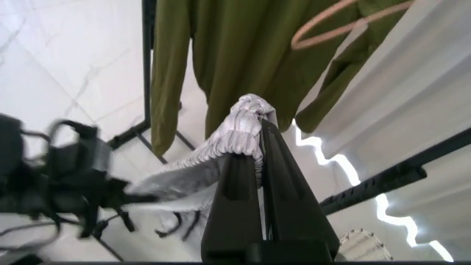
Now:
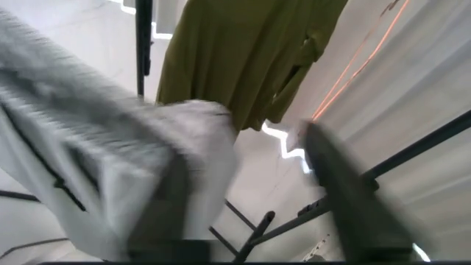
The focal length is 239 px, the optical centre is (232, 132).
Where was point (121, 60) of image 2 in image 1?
[127, 40]
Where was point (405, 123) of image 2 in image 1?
[435, 111]
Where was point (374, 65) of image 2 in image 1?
[405, 45]
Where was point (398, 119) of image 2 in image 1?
[427, 107]
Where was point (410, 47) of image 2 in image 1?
[450, 23]
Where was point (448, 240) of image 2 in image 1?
out of view
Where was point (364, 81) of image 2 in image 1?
[391, 63]
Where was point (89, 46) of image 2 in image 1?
[95, 24]
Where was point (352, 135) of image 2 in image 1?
[373, 124]
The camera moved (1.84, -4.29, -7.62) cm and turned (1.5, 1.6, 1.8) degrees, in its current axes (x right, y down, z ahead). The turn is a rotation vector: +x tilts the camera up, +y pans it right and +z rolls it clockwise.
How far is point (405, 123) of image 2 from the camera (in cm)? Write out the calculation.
Same point in image 1: (435, 111)
Lens distortion: too large to triangulate
Depth by eye ≈ 100.3 cm
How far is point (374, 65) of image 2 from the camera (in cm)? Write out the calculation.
Same point in image 1: (405, 45)
Lens distortion: small
Corrected for the turn = (405, 45) rotated by (-1.5, -1.6, -1.8) degrees = (391, 48)
Shift in x = 391 - 374 = 17 px
Pixels from centre = 391 - 232 = 159 px
Depth = (focal length * move right - pixels from centre * move ahead) / shift = (239 * 1.84 - 159 * (-7.62)) / 17 = (439.76 - (-1211.58)) / 17 = 1651.34 / 17 = 97.1 cm
